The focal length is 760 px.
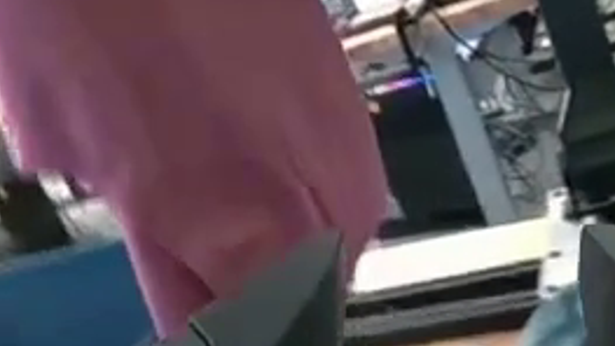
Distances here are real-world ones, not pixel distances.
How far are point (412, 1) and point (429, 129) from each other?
489 mm

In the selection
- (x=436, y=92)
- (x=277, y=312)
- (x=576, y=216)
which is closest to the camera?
(x=277, y=312)

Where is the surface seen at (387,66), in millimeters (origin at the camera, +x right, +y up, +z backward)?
(250, 331, -2325)

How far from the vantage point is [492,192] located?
2.33 meters

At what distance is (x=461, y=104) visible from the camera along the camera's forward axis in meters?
2.17

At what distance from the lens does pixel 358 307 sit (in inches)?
28.72

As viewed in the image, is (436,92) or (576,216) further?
(436,92)

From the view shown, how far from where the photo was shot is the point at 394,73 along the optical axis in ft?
7.68

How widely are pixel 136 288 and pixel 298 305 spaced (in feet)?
0.98

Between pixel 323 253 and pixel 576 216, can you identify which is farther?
pixel 576 216

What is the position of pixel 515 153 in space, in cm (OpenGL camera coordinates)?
(76.1, 7.3, -269.9)

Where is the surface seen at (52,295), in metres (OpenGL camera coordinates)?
(-0.124, -0.060, -0.393)

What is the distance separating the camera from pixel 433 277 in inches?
28.59

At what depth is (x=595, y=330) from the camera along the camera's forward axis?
9.8 cm

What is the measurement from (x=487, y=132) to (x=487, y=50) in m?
0.25

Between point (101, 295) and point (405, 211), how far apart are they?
2280 mm

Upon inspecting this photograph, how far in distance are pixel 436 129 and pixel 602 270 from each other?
2293 mm

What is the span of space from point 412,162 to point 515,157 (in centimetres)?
44.8

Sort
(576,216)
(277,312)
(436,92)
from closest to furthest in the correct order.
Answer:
(277,312) → (576,216) → (436,92)

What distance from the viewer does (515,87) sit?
111.72 inches

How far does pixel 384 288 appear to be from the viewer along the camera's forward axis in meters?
0.74

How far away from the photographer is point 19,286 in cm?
40.0
